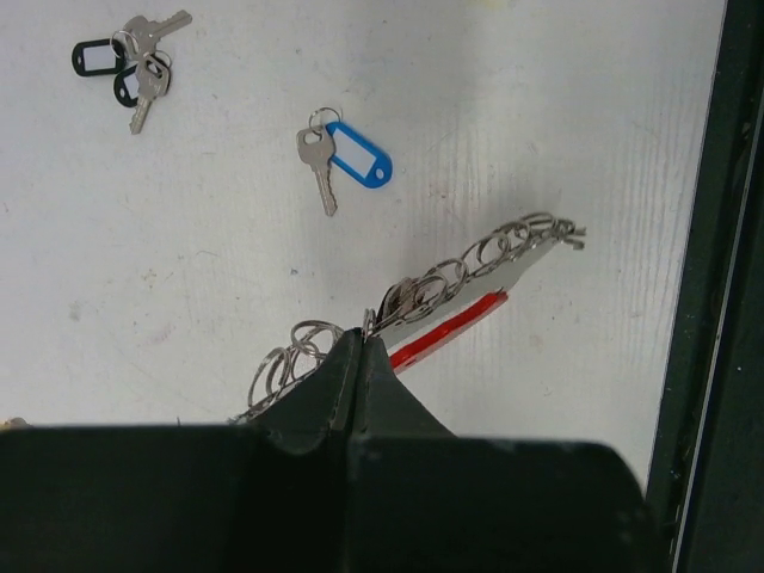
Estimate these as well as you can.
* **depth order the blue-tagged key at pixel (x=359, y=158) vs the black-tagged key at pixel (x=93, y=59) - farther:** The black-tagged key.
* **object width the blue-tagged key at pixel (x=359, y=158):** 2.1 cm.
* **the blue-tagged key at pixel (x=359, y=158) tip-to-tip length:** 4.1 cm.
